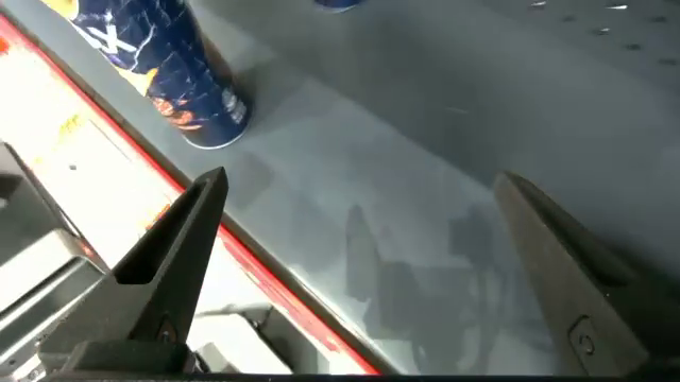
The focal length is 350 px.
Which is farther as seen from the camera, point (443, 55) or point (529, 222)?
point (443, 55)

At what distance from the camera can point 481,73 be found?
1.002ft

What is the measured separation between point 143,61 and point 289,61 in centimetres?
16.3

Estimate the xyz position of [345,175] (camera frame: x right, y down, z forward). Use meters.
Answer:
(0.006, -0.012, 0.285)

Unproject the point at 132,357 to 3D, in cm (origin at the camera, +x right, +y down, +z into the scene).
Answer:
(-3.6, 2.9, 6.0)

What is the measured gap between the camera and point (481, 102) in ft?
0.970

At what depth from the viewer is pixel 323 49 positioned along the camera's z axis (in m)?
0.336

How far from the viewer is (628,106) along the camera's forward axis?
10.88 inches

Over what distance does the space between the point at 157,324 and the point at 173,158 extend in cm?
26.4

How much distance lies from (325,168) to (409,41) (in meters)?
0.150

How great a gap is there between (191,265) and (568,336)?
3.83 inches

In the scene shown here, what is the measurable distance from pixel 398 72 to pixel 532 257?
0.825 feet

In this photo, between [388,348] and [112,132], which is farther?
[112,132]

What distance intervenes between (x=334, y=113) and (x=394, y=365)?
0.206 metres

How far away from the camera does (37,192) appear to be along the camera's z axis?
465 mm

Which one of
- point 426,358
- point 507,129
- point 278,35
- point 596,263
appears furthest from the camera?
point 278,35

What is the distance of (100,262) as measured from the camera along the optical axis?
0.433 m

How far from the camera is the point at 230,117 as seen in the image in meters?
0.273

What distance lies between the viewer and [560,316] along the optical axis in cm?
8.8

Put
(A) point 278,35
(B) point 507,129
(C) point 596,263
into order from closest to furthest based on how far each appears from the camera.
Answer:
(C) point 596,263
(B) point 507,129
(A) point 278,35

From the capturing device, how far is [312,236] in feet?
0.883

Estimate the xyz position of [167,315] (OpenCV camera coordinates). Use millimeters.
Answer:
(-39, 28, 78)

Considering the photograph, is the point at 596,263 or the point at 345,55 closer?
the point at 596,263
